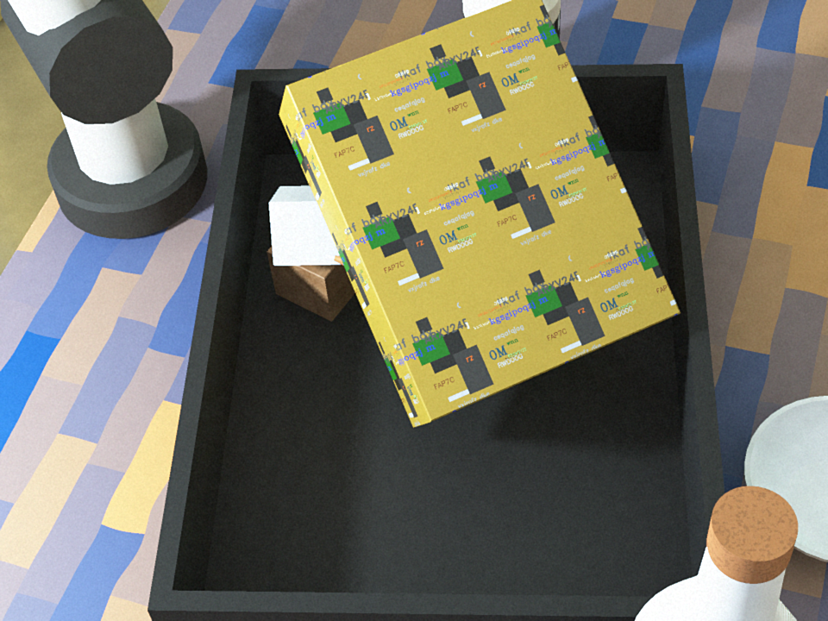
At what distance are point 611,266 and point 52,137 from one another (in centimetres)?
130.6

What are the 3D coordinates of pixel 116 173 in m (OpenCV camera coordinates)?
(-0.200, -0.092, 0.991)

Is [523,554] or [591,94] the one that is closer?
[523,554]

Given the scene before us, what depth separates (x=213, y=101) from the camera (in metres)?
1.091

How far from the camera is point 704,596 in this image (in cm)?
55.0

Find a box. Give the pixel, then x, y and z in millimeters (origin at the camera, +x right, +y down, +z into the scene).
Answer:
[474, 207], at (34, -57, 822)

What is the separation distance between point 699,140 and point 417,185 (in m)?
0.302

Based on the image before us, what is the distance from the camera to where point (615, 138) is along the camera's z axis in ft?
3.356

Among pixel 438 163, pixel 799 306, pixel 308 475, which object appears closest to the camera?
pixel 438 163

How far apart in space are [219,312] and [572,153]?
232 mm

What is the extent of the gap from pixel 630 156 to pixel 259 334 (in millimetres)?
290

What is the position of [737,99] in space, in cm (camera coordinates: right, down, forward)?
(23.3, -15.2, 106.1)

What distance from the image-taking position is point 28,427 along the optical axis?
0.924 m

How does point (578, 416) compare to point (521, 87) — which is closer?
point (521, 87)

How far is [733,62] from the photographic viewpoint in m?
1.085

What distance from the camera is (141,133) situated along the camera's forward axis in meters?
0.973

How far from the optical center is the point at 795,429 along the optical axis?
86.8 cm

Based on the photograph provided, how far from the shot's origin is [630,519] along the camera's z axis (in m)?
0.857
